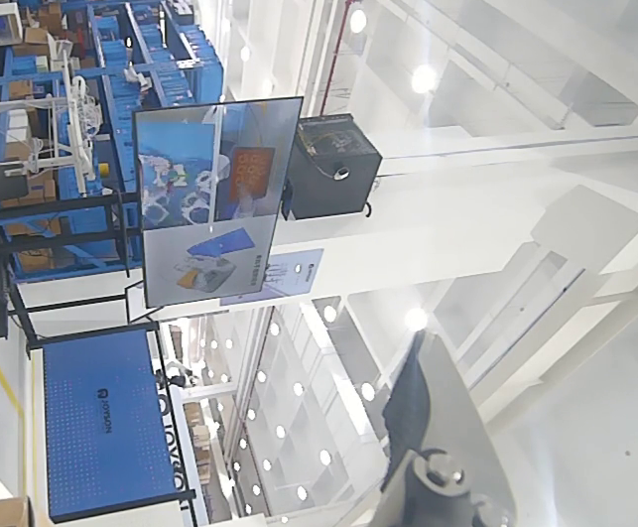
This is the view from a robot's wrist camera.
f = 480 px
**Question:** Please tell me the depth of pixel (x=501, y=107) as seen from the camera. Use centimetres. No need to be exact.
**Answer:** 503 cm

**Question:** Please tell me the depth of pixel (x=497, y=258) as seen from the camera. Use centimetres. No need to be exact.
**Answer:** 488 cm

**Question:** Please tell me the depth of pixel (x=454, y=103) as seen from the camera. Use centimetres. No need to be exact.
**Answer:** 524 cm

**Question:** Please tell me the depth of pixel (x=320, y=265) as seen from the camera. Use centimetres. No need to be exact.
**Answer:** 410 cm

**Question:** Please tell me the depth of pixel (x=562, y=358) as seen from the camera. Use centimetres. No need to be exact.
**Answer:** 577 cm

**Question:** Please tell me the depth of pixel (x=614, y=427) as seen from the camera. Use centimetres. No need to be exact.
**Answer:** 529 cm

